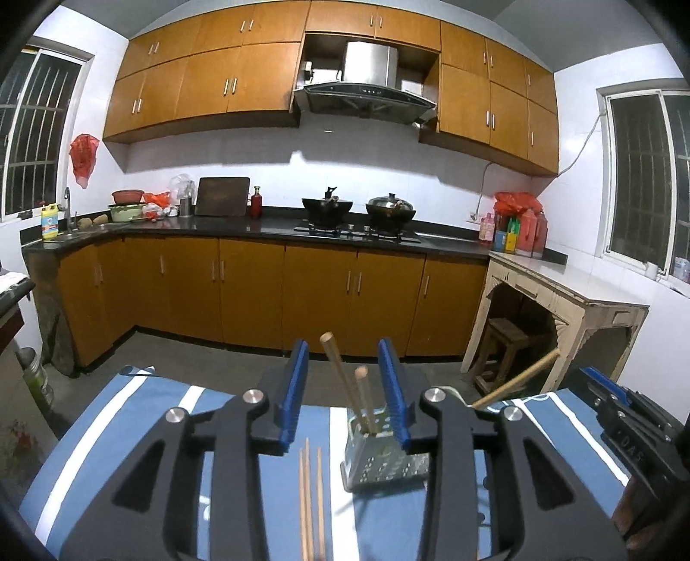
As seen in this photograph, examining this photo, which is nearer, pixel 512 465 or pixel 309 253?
pixel 512 465

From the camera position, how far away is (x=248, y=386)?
1270mm

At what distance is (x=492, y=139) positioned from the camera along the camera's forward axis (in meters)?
1.383

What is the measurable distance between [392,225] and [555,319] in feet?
3.550

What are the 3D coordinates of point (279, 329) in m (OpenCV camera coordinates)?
(-0.382, 0.280, 1.509)

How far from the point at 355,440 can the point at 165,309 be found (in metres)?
1.680

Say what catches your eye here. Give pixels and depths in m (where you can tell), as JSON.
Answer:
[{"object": "counter", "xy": [130, 414]}, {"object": "utensil holder", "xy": [384, 464], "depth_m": 0.250}]

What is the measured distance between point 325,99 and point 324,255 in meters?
0.986

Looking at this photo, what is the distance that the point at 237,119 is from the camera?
1.430m

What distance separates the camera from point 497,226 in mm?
1822

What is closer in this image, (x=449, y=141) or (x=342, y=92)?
(x=342, y=92)

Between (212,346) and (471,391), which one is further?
(212,346)

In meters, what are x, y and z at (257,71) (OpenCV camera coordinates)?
(-0.541, -1.305, 1.197)

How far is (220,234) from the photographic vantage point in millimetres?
1311

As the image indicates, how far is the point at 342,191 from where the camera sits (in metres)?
1.819

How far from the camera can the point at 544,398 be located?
450 mm

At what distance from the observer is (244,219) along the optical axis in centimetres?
169.5

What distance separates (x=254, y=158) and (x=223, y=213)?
46.6 cm
